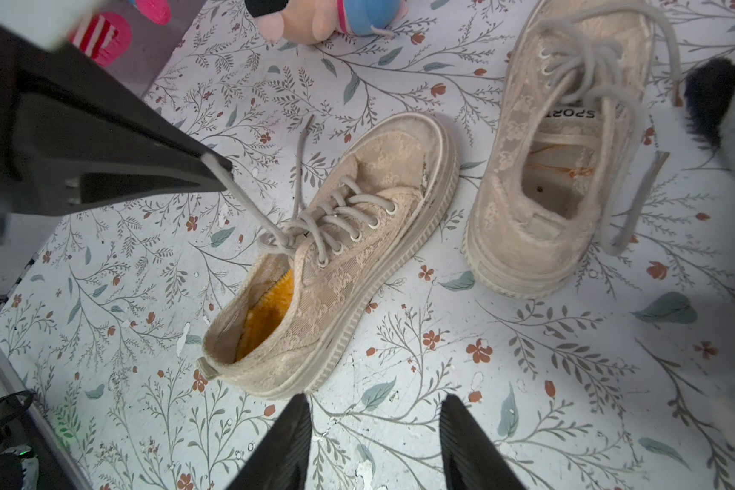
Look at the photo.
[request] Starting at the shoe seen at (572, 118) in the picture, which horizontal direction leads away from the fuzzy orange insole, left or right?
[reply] right
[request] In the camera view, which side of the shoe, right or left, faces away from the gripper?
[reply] right
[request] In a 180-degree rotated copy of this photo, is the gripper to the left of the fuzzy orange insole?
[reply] yes
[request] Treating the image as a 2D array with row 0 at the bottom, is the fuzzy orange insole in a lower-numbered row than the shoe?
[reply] yes
